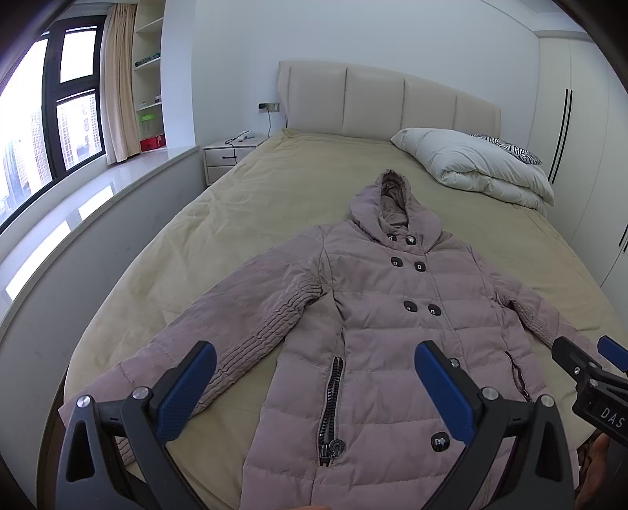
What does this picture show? A bedroom with a mauve hooded coat spread out on a bed, a white duvet near the headboard, a window on the left, white wardrobes on the right and black grippers with blue pads in the foreground.
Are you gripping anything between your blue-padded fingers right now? No, the blue-padded fingers are open and not gripping anything.
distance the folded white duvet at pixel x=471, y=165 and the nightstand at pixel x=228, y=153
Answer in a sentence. The real-world distance between the folded white duvet at pixel x=471, y=165 and the nightstand at pixel x=228, y=153 is approximately 160 cm.
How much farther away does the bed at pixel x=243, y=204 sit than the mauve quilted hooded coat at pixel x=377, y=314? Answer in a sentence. From the camera, the bed at pixel x=243, y=204 is more distant than the mauve quilted hooded coat at pixel x=377, y=314 by 31 cm.
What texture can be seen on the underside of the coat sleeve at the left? It has a gathered, ribbed texture with rows of small puckers.
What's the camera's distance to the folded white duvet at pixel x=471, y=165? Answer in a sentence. The camera depth at the folded white duvet at pixel x=471, y=165 is 82 cm.
